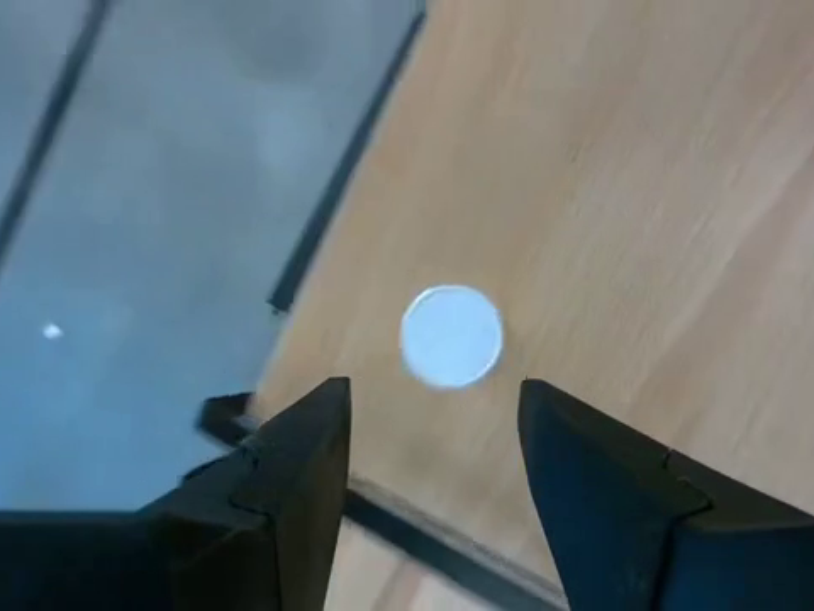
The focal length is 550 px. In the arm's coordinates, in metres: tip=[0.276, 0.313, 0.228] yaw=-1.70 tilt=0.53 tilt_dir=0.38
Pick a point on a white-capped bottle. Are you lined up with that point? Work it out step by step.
White-capped bottle: pixel (453, 333)
Where the gripper would land: (493, 391)
Error right in the image: about -0.014 m
Error up in the image: about 0.020 m
Image right, in the arm's axes = (cos(yaw), sin(yaw)) = (cos(-1.70), sin(-1.70)) = (-0.129, -0.992)
Image up, in the arm's axes = (-sin(yaw), cos(yaw)) = (0.992, -0.129)
Move = error right * image right + error up * image up = -0.014 * (-0.129, -0.992) + 0.020 * (0.992, -0.129) = (0.022, 0.011) m
Goal = tip + move = (0.276, 0.313) + (0.022, 0.011) = (0.298, 0.324) m
Distance to move = sqrt(0.022^2 + 0.011^2) = 0.025 m
Lined up (within 0.02 m)? 0.025 >= 0.02, so no
